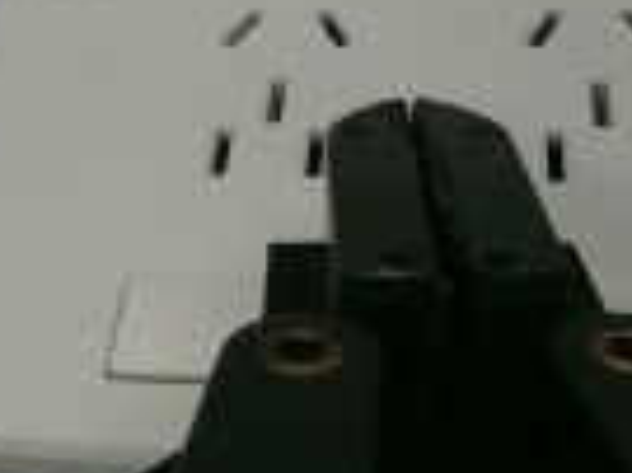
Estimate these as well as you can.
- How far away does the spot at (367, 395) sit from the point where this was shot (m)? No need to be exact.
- About 0.07 m.
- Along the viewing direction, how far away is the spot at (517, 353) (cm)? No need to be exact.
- I'd say 8 cm.
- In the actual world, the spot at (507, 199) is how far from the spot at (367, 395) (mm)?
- roughly 25 mm
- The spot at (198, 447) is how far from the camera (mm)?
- 65 mm.
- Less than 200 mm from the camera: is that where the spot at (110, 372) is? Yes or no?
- yes
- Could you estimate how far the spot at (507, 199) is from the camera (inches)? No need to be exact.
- It's 3 in away.
